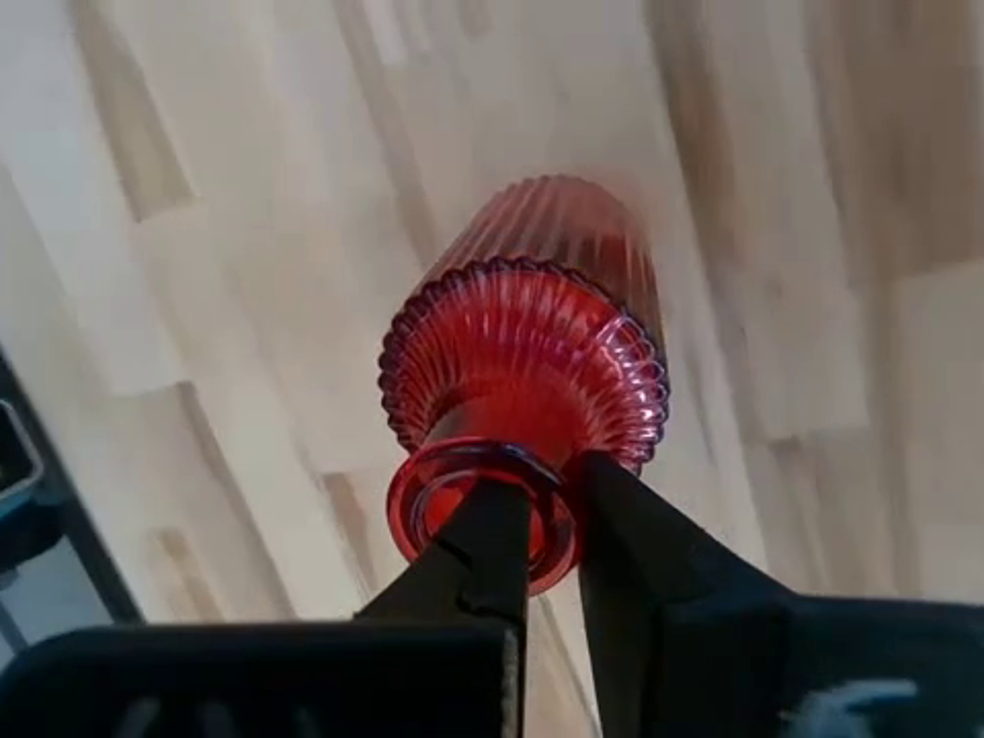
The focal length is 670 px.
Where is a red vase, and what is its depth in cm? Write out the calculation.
Position in the image: (523, 378)
Edge pixels: (384, 394), (665, 377)
Apparent size = sqrt((665 - 384)**2 + (394 - 377)**2) = 282 px
Actual size ~ 5.4 cm
Distance from the camera = focal length * actual size / apparent size = 670 * 5.4 / 282 = 12.8 cm
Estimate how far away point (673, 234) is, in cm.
23.2
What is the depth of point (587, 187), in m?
0.20
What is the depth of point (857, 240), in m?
0.22
